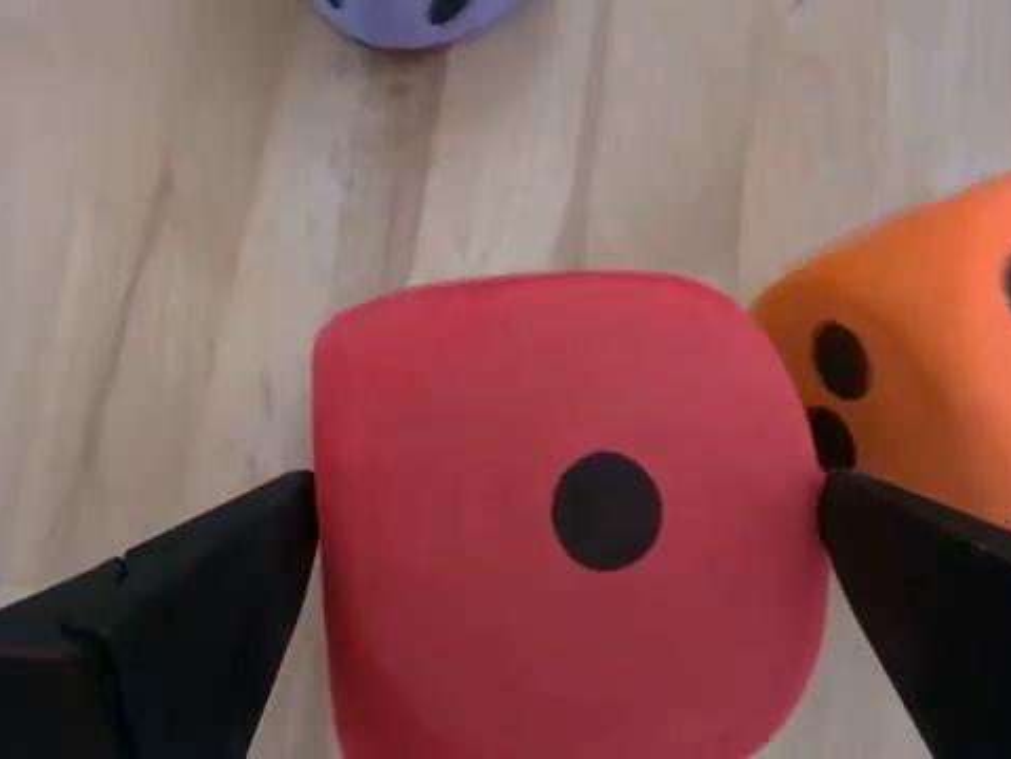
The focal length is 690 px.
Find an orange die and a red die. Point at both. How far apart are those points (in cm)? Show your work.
Orange die: pixel (969, 329), depth ≈ 11.4 cm
Red die: pixel (571, 475), depth ≈ 9.9 cm
Offset across the image ≈ 7.2 cm
Depth offset = 11.4 - 9.9 = 1.5 cm
Distance = sqrt(offset across the image^2 + depth offset^2) = sqrt(7.2^2 + 1.5^2) = 7.4 cm
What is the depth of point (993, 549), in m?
0.08
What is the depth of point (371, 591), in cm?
9.5
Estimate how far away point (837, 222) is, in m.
0.20
